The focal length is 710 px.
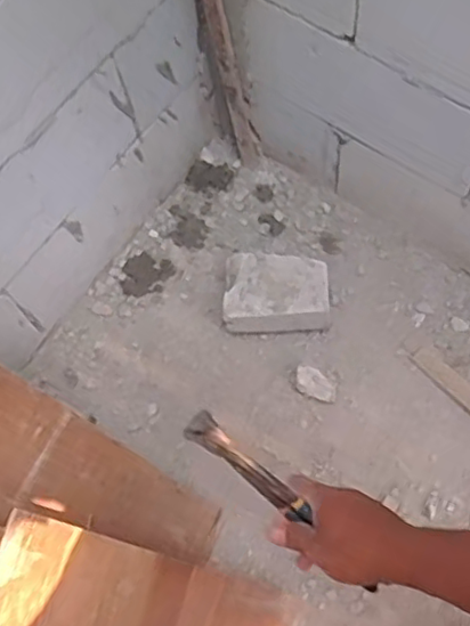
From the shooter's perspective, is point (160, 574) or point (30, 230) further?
point (30, 230)

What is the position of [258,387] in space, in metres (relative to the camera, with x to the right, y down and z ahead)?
(0.049, 0.147, 1.356)

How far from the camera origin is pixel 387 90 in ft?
3.923

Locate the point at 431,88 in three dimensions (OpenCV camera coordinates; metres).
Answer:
(0.316, -0.351, 1.131)

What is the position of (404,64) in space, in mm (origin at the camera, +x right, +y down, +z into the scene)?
(272, -387, 1135)

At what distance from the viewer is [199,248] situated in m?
1.518

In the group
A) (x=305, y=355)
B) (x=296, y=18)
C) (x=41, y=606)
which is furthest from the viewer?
(x=305, y=355)

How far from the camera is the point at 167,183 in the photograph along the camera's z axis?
1551 millimetres

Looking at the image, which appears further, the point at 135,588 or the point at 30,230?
the point at 30,230

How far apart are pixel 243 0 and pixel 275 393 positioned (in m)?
0.694

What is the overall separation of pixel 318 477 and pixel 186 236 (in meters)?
0.583

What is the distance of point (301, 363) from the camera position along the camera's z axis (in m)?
1.345

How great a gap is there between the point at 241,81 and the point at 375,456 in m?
0.768

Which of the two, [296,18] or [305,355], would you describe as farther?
[305,355]

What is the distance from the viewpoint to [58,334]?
1.451 metres

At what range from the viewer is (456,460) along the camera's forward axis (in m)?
1.256

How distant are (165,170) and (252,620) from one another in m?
0.910

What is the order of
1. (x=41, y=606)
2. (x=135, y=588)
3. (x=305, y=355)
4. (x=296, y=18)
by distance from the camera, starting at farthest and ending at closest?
1. (x=305, y=355)
2. (x=296, y=18)
3. (x=135, y=588)
4. (x=41, y=606)

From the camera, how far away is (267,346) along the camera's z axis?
54.69 inches

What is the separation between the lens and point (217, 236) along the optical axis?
1.520 meters

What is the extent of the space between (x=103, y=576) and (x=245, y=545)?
41.9 cm

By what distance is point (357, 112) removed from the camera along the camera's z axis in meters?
1.289

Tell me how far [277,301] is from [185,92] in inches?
17.75
